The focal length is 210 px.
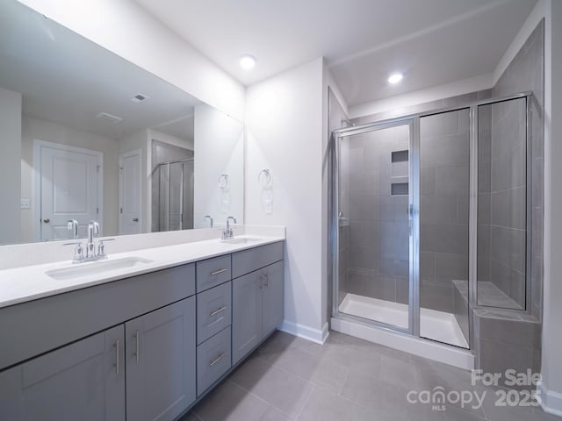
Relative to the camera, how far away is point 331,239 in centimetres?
210

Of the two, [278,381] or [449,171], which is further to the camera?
[449,171]

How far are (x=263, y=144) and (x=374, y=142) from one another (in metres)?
1.40

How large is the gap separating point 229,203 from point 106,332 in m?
1.49

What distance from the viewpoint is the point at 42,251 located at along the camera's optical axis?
3.66 ft

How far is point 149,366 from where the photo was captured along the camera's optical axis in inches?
38.2

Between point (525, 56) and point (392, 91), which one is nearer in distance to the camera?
point (525, 56)

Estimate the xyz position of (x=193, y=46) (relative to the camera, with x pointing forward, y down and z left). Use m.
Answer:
(1.78, -1.38, 0.73)

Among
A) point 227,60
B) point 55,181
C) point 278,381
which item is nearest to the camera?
point 55,181

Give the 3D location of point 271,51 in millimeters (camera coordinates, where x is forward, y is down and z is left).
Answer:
(1824, -1376, 80)

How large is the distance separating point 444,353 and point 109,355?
215cm

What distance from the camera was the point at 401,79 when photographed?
2230mm

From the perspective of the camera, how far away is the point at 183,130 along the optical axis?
6.03ft

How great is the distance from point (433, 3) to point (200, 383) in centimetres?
278

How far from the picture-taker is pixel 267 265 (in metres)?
1.80

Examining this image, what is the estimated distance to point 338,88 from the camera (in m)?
2.40

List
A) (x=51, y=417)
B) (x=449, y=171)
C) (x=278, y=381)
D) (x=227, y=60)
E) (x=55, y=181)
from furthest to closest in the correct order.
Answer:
(x=449, y=171) > (x=227, y=60) > (x=278, y=381) > (x=55, y=181) > (x=51, y=417)

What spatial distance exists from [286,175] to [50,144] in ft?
5.21

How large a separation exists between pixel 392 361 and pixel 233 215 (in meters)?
1.87

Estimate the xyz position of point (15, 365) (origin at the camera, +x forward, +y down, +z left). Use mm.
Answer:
(649, 476, 816)

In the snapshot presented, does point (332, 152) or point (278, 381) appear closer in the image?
point (278, 381)

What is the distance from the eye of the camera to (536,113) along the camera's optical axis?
1408 millimetres

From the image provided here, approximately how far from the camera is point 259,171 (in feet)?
7.18
